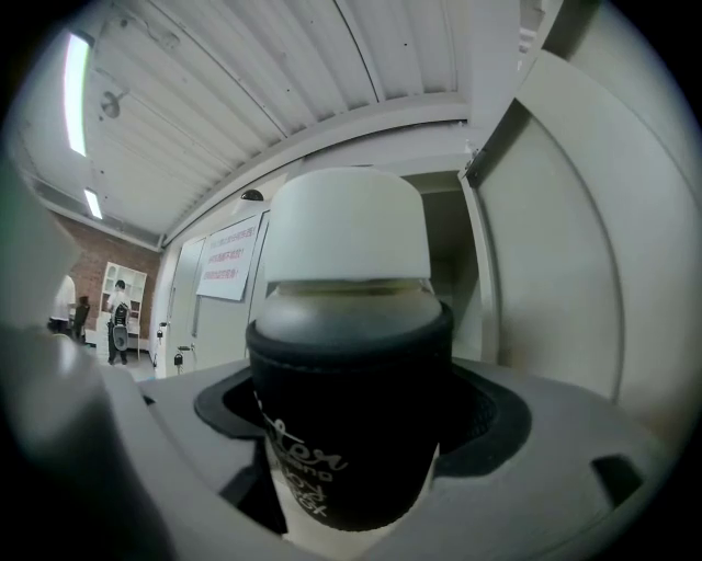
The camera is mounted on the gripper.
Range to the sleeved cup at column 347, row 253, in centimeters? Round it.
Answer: Approx. 8 cm
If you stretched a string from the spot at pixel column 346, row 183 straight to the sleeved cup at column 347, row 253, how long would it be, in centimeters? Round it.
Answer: Approx. 4 cm
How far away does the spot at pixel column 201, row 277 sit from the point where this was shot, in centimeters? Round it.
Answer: Approx. 31 cm
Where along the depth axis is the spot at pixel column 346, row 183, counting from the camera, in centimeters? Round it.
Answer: Approx. 8 cm
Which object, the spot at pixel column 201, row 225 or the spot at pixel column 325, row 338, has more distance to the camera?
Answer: The spot at pixel column 201, row 225
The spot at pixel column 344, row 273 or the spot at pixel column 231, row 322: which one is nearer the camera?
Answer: The spot at pixel column 344, row 273
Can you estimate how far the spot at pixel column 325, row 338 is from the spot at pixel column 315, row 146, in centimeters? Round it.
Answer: Approx. 129 cm
